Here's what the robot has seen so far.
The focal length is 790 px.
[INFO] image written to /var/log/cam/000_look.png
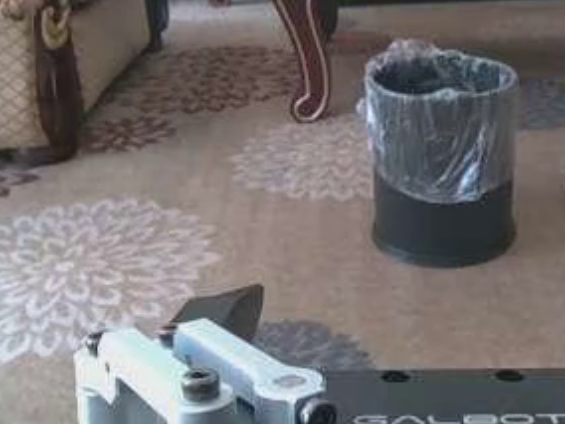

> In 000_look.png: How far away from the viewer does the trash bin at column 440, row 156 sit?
About 1088 millimeters.
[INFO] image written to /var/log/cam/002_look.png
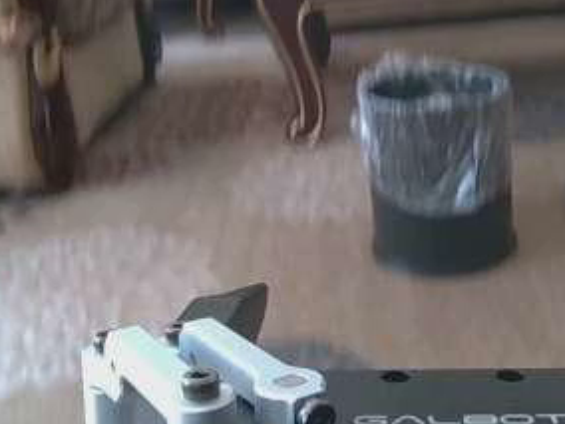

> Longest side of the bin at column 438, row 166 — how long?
334 millimeters, roughly.
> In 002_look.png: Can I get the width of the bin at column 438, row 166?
roughly 210 millimeters
